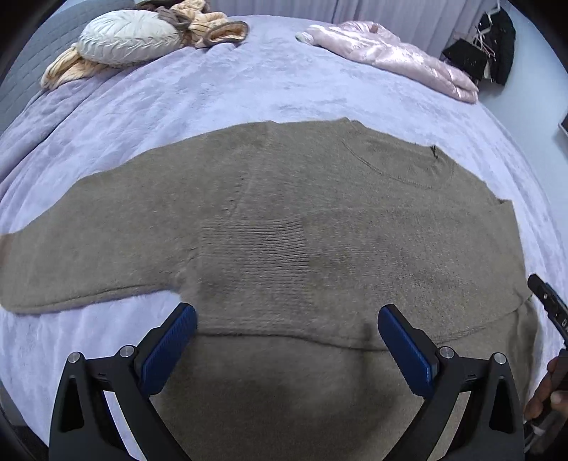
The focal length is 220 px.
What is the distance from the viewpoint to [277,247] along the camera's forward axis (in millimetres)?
149

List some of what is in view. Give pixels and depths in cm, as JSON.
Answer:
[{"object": "lilac plush bedspread", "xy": [248, 88], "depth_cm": 25.8}]

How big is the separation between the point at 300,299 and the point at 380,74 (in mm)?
525

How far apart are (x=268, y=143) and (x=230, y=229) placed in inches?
3.94

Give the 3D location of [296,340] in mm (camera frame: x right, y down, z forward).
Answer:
(7, 60, 124)

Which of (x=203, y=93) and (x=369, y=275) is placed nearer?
(x=369, y=275)

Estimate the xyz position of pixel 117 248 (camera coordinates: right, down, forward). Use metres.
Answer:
(-0.128, 0.005, 0.131)

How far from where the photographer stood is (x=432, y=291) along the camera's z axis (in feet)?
0.479

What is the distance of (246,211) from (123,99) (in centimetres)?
37.5

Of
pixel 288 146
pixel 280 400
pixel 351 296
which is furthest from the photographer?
pixel 288 146

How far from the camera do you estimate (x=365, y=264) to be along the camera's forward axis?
0.151m

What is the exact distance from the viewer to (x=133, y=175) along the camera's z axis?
163 mm

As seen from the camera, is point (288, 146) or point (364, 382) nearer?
point (364, 382)

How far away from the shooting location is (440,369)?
53mm

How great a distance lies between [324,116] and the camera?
240 millimetres

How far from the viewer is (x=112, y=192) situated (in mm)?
152

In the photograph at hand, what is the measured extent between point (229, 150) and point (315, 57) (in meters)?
0.383

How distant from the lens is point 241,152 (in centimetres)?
18.7
